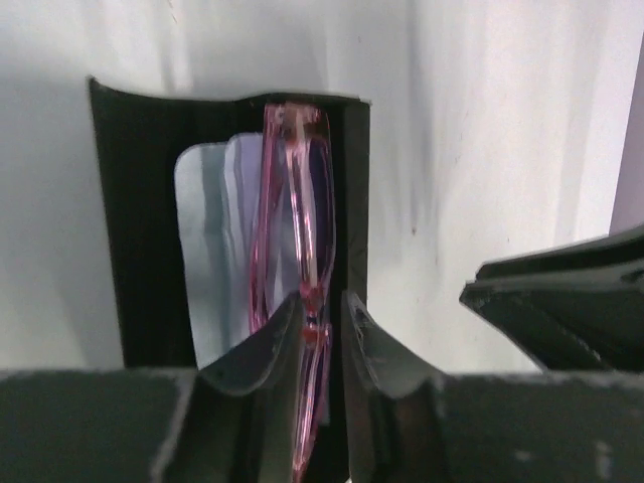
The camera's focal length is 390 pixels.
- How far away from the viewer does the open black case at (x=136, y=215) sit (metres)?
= 0.118
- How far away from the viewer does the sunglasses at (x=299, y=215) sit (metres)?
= 0.134
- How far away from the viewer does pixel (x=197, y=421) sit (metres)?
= 0.035
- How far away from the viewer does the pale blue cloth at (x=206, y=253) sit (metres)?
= 0.135
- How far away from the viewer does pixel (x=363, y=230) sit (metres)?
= 0.151
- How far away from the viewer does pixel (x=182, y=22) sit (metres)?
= 0.118
